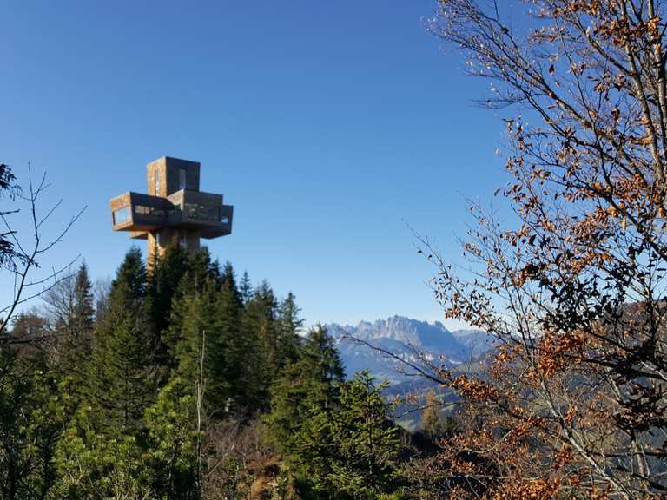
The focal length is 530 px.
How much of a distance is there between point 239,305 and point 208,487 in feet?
122

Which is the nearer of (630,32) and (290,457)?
(630,32)

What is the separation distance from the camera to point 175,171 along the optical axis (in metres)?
59.7

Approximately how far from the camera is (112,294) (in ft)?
148

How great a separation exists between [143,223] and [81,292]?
13.0 m

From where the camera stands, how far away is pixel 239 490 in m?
13.0

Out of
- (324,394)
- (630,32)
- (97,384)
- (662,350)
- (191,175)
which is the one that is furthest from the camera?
(191,175)

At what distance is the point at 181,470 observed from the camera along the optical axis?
784 cm

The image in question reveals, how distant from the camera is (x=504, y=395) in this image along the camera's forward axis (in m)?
6.88

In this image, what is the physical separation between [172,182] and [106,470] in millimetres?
52861

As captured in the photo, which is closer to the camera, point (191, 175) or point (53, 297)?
point (53, 297)

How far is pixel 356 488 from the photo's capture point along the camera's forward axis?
1611 centimetres

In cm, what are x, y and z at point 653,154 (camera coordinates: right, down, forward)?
(294, -87, 488)

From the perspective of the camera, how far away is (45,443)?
6.75 meters

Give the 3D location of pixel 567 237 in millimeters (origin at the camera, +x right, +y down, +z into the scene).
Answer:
(2307, -124, 5234)

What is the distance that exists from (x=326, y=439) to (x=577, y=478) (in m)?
14.3

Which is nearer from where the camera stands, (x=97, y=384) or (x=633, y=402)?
(x=633, y=402)

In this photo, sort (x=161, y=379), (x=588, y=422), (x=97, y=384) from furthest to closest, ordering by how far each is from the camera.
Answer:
1. (x=161, y=379)
2. (x=97, y=384)
3. (x=588, y=422)

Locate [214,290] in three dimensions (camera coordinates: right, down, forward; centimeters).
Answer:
(-1007, 343, 4512)

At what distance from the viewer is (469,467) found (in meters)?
9.24

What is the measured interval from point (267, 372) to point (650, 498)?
3039 cm

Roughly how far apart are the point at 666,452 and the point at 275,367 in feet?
97.5

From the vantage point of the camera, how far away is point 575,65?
5066mm
